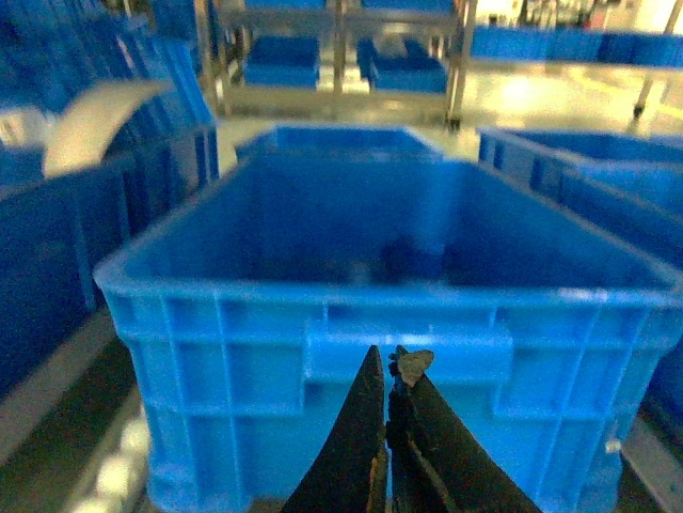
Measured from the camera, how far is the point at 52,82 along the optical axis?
0.570 metres

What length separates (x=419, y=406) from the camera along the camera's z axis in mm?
78

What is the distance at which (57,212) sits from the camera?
42.0 centimetres

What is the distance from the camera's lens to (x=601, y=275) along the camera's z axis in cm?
30.2

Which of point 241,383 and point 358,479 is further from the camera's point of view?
point 241,383

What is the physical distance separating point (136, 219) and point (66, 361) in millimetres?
276

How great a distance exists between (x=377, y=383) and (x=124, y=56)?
0.722 meters

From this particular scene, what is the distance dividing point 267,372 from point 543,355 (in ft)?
0.492

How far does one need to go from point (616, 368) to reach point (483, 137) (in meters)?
0.816

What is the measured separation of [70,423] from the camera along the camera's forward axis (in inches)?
13.21

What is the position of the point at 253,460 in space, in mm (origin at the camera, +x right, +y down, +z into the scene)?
(-59, 116, 260)

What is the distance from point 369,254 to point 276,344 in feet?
1.401

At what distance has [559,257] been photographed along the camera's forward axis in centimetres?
35.6

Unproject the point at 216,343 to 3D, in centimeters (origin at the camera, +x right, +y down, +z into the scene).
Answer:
(-7.0, 3.9, 22.2)

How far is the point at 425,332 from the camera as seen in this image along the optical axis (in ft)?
0.701

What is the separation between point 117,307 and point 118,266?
0.078 ft

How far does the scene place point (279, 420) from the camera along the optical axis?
0.249m

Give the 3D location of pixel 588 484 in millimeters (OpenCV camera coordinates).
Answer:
(150, 138, 273)

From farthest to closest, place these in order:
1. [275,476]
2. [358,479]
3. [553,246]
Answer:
1. [553,246]
2. [275,476]
3. [358,479]

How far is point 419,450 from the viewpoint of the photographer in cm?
7.2

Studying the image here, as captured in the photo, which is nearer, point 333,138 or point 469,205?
point 469,205

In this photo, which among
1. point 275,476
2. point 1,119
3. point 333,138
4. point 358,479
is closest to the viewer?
point 358,479

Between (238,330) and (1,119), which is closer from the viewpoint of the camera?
(238,330)
